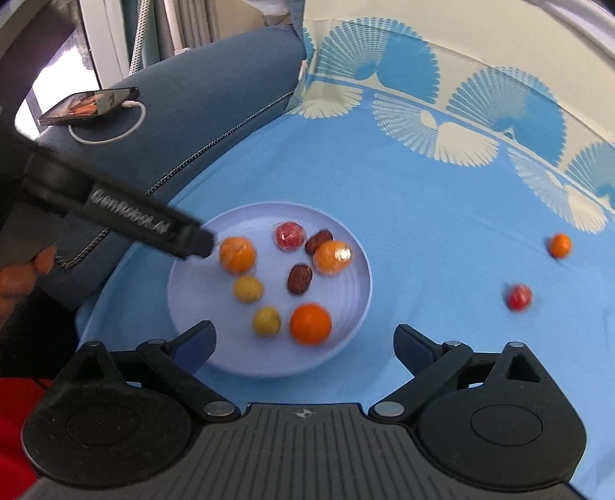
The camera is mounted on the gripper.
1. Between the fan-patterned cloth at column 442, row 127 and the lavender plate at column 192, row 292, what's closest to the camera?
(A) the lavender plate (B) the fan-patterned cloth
(A)
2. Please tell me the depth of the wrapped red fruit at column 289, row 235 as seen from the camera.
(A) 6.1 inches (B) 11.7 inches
(B)
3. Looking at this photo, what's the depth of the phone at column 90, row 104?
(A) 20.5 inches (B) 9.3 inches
(B)
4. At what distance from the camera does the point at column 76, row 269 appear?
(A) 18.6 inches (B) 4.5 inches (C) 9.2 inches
(C)
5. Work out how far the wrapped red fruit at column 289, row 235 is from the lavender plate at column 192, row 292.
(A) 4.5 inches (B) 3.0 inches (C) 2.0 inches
(A)
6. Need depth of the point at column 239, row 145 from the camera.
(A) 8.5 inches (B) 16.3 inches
(B)
